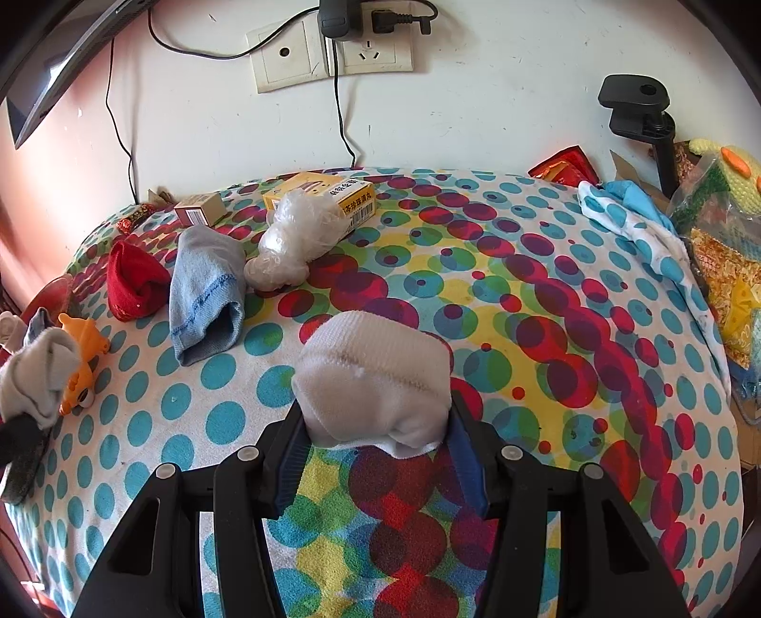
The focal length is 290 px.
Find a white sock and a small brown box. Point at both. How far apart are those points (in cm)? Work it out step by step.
White sock: pixel (371, 378), depth ≈ 9.1 cm
Small brown box: pixel (204, 209), depth ≈ 24.5 cm
Offset in the image plane ≈ 22.1 cm
Depth offset = 24.5 − 9.1 = 15.4 cm
Distance = √(offset in the image plane² + depth offset²) = √(22.1² + 15.4²) = 26.9 cm
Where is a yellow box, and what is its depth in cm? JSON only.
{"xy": [352, 194], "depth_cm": 20.1}
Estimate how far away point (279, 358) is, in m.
0.152
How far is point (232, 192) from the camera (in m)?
0.315
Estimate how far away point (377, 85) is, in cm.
22.6
